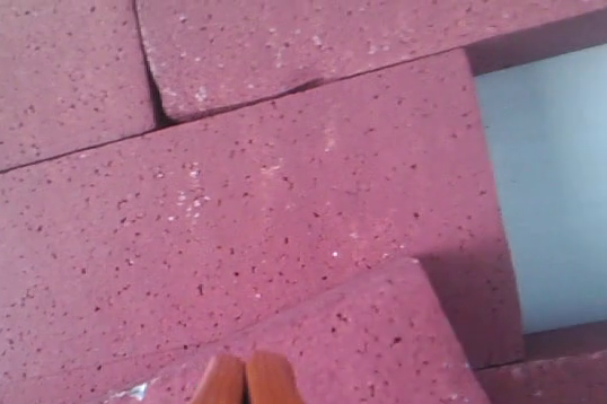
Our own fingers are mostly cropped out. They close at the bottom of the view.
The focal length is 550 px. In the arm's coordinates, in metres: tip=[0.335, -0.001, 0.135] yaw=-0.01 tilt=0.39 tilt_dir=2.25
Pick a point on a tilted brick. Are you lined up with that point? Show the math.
Tilted brick: pixel (366, 384)
Going straight down, the gripper lands at: (287, 342)
Gap right in the image ≈ 0.024 m
Gap up in the image ≈ -0.011 m
Image right, in the arm's axes = (cos(yaw), sin(yaw)) = (cos(-0.01), sin(-0.01)) = (1.000, -0.010)
Image up, in the arm's axes = (-sin(yaw), cos(yaw)) = (0.010, 1.000)
Move = gap right * image right + gap up * image up = 0.024 * (1.000, -0.010) + (-0.011) * (0.010, 1.000) = (0.024, -0.011) m
New position = tip + move = (0.335, -0.001) + (0.024, -0.011) = (0.359, -0.012) m
Distance to move = sqrt(0.024^2 + (-0.011)^2) = 0.026 m
Lined up (within 0.02 m)? 0.026 >= 0.02, so no
